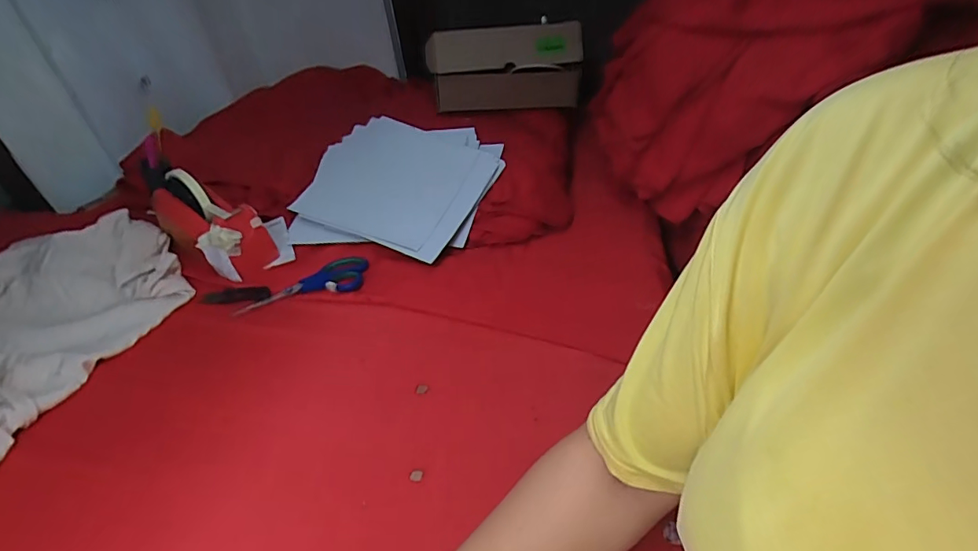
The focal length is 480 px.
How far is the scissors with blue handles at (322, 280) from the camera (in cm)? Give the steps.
Endpoints: (238, 310), (362, 284)
Physical size ≈ 17.4 cm
Apparent size = √((362 - 238)² + (310 - 284)²) = 127 px
Depth = focal length × physical size / apparent size = 480 × 17.4 / 127 = 65.8 cm
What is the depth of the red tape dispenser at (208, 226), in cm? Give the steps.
Endpoints: (160, 186), (269, 265)
Physical size ≈ 19.9 cm
Apparent size = √((269 - 160)² + (265 - 186)²) = 135 px
Depth = focal length × physical size / apparent size = 480 × 19.9 / 135 = 70.8 cm
